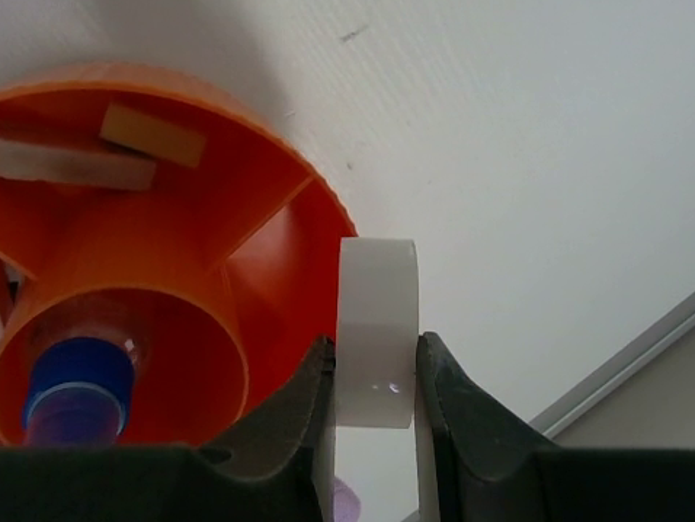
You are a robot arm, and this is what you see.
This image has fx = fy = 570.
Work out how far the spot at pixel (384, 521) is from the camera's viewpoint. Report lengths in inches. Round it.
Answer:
Approx. 15 in.
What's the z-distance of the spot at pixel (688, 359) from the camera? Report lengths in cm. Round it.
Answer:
Approx. 45 cm.
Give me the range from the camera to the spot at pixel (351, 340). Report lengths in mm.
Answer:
Approx. 131 mm.
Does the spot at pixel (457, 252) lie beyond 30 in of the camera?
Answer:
No.
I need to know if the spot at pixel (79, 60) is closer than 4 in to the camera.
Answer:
No.
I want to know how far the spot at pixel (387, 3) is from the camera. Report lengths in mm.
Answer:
Approx. 243 mm.
